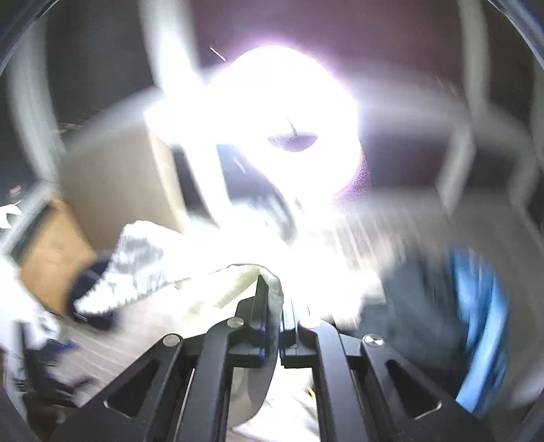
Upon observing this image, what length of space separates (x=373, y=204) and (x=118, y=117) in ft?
2.85

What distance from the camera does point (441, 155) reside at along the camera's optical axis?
1.731 feet

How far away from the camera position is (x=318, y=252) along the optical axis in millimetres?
576

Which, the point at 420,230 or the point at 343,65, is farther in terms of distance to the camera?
the point at 420,230

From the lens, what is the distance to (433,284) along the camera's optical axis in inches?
12.97

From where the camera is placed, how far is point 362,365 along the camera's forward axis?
0.06m

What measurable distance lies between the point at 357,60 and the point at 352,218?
493mm

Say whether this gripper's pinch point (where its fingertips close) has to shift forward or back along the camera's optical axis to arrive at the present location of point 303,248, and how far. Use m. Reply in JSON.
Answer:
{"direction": "forward", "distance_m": 0.461}

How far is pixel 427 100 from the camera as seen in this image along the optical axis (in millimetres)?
400

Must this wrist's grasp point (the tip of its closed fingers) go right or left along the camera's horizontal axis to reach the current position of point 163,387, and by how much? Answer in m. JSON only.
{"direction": "left", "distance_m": 0.031}

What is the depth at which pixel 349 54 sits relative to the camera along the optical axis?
0.37 meters

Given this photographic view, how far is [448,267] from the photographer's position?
37.0cm

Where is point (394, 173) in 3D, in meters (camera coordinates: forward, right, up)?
(0.604, 0.413, 0.181)

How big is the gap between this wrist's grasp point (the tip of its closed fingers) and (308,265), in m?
0.43

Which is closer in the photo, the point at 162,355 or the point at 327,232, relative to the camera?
the point at 162,355

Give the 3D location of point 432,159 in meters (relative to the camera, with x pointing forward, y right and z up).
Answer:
(0.543, 0.556, 0.235)

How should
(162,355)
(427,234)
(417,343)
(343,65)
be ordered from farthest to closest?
(427,234), (343,65), (417,343), (162,355)

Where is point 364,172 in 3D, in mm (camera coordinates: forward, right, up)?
(614, 297, 174)

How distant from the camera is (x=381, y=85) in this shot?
40.6 cm

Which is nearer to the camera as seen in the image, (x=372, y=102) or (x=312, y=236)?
(x=372, y=102)

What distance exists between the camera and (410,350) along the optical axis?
0.840ft

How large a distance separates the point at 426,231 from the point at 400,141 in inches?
13.00

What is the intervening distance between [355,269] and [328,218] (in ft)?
0.67

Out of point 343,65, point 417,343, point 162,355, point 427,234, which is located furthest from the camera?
point 427,234

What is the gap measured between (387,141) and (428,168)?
22.1cm

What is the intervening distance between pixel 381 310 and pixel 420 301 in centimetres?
8.6

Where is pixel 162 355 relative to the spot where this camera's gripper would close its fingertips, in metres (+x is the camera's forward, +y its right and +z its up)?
(-0.077, -0.037, -0.006)
